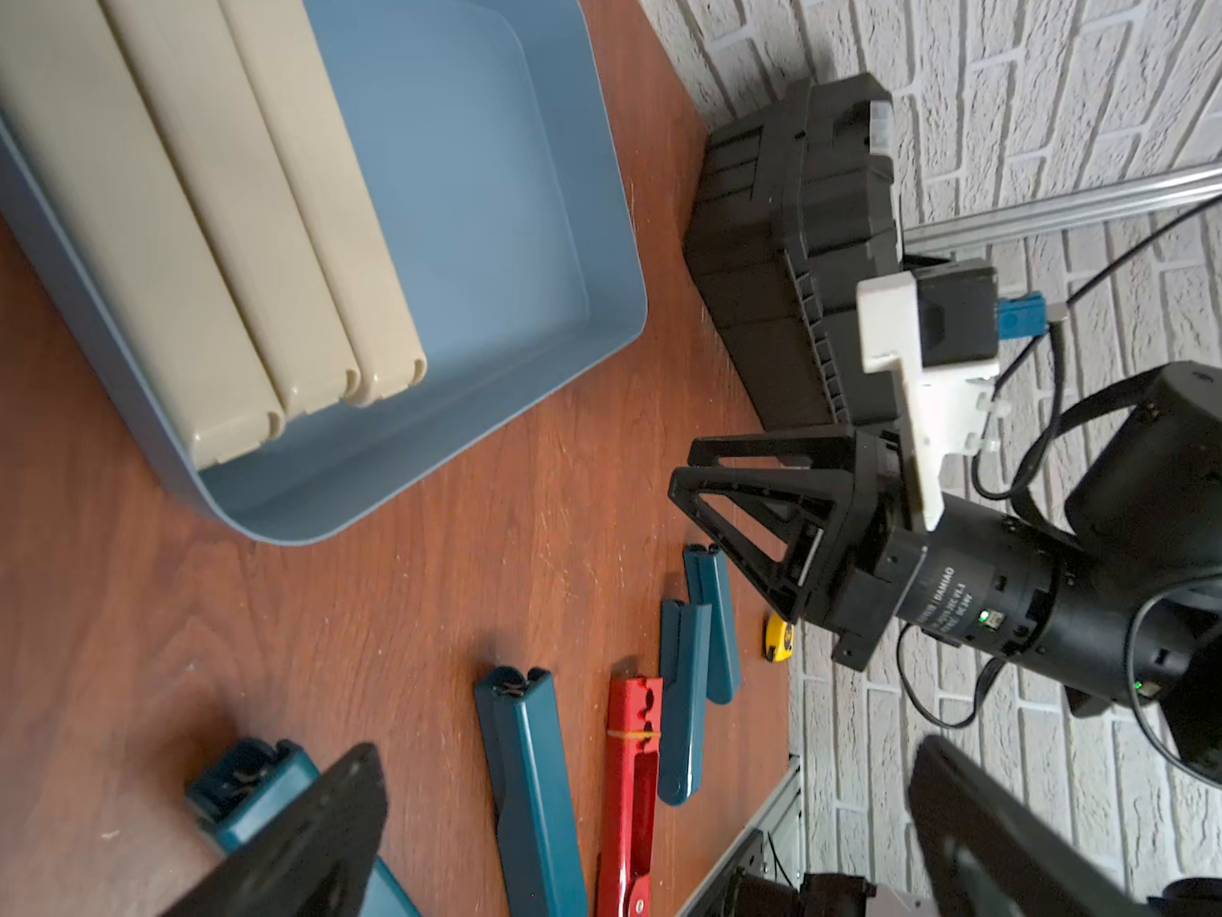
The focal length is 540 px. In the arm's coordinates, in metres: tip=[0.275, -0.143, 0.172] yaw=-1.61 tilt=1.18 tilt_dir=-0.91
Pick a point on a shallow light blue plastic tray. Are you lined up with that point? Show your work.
Shallow light blue plastic tray: pixel (454, 45)
Going straight down, the gripper lands at: (201, 662)
Error right in the image: about 0.073 m
Error up in the image: about 0.268 m
Image right, in the arm's axes = (cos(yaw), sin(yaw)) = (cos(-1.61), sin(-1.61)) = (-0.039, -0.999)
Image up, in the arm's axes = (-sin(yaw), cos(yaw)) = (0.999, -0.039)
Move = error right * image right + error up * image up = 0.073 * (-0.039, -0.999) + 0.268 * (0.999, -0.039) = (0.265, -0.083) m
Target = tip + move = (0.275, -0.143) + (0.265, -0.083) = (0.540, -0.226) m
Distance to move = sqrt(0.265^2 + (-0.083)^2) = 0.278 m
Lined up (within 0.02 m)? 0.278 >= 0.02, so no
